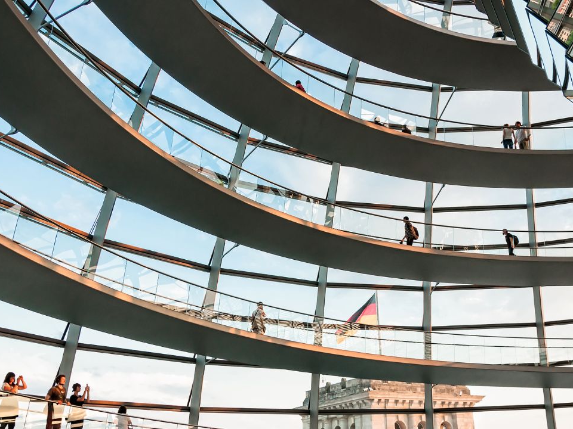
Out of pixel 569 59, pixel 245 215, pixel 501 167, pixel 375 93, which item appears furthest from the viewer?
pixel 375 93

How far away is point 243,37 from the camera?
2045cm

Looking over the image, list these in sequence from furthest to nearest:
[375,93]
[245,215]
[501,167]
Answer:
[375,93] → [501,167] → [245,215]

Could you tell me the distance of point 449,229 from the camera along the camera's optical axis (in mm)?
21532

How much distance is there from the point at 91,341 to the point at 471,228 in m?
13.4

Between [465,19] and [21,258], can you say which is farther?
[465,19]

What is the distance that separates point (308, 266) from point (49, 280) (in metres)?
10.4

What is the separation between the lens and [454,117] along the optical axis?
2462cm

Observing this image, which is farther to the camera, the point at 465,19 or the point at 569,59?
the point at 465,19

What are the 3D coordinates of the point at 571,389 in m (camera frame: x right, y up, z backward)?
(10.06, -6.20, -20.75)

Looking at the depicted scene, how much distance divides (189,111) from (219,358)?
315 inches

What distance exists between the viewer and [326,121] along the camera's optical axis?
18.2 meters

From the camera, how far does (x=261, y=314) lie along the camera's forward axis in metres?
17.4

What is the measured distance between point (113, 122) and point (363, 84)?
1301 centimetres

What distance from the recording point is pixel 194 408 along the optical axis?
1709 cm

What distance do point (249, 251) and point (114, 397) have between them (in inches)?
259

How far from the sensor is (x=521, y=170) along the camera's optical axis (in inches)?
807

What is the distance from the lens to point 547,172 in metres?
20.6

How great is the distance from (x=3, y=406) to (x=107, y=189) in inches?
301

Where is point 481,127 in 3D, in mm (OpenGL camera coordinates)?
(7825, 3510, -23616)

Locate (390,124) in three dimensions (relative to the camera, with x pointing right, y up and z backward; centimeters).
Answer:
(377, 327, -2128)

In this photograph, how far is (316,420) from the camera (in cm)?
1901
